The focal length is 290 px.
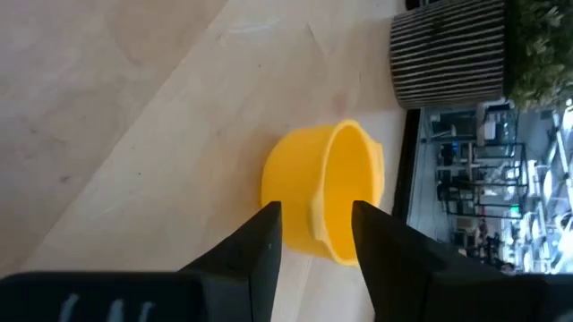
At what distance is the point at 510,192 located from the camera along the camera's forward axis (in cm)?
407.6

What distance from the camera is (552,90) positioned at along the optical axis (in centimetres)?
29.3

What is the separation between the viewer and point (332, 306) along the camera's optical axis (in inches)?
8.27

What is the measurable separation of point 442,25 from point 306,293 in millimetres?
318

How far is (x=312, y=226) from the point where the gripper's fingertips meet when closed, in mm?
10

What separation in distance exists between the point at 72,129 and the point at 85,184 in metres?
0.016

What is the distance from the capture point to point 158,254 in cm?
9.8

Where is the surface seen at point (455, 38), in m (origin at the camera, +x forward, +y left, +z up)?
(0.311, -0.182, 0.135)

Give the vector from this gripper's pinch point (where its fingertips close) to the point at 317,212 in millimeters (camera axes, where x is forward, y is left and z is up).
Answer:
(6, -1, -1)

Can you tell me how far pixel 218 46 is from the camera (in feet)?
0.405

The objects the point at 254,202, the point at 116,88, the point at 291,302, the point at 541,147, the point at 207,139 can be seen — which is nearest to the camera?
the point at 116,88

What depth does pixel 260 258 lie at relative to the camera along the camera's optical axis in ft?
0.218

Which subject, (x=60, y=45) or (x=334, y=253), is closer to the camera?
(x=60, y=45)

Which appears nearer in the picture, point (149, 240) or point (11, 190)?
point (11, 190)

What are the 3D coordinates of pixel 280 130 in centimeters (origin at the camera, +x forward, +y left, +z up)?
(16.2, 0.4, 1.8)

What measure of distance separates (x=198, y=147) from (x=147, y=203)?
0.029 meters

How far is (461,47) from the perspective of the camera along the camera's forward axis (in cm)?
30.9

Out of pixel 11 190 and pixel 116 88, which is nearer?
pixel 11 190

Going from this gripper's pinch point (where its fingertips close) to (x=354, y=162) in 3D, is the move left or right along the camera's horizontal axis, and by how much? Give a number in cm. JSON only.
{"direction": "right", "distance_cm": 2.9}

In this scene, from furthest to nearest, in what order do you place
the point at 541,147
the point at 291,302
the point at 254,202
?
the point at 541,147, the point at 291,302, the point at 254,202

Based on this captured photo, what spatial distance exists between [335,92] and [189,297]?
0.680 ft

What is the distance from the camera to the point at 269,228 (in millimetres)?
80

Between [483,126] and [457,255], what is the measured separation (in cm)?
381.1

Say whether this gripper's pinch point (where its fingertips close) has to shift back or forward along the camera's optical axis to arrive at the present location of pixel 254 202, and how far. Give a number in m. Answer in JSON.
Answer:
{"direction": "forward", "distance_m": 0.032}

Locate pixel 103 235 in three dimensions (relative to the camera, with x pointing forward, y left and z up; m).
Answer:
(0.084, 0.054, -0.021)

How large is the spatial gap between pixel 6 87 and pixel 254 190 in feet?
0.311

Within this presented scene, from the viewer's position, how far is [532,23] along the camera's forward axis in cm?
27.3
